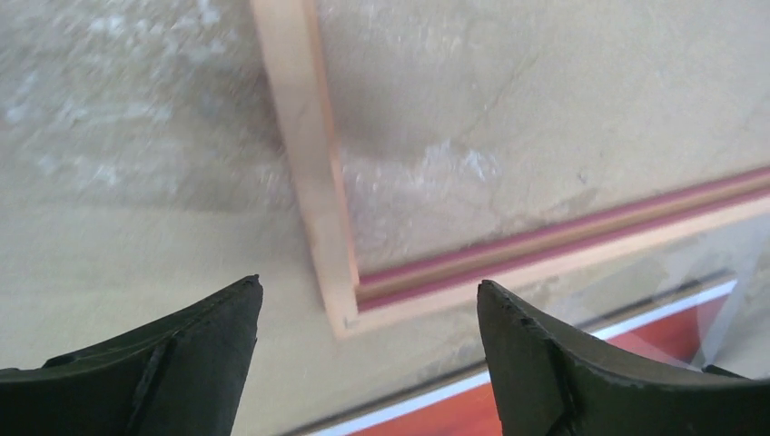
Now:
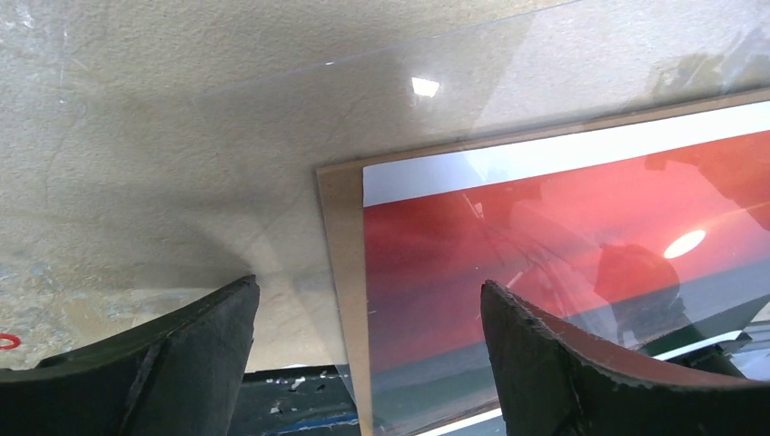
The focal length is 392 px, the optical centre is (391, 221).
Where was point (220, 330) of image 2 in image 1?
on the gripper
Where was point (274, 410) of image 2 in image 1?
out of view
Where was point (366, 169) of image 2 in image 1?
out of view
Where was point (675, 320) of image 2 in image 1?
out of view
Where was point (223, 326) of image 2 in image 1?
on the gripper
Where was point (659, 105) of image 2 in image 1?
[427, 381]
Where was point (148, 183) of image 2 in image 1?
out of view
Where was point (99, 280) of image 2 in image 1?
out of view
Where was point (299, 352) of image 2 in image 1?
out of view
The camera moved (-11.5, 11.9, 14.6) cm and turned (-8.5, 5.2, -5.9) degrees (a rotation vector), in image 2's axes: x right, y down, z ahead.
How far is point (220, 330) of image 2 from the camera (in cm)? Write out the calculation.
Same point in image 1: it moves with the camera, so can't triangulate
Depth ≈ 11.0 cm
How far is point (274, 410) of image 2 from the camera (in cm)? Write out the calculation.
Same point in image 1: out of view, so can't triangulate
Depth ≈ 23.5 cm
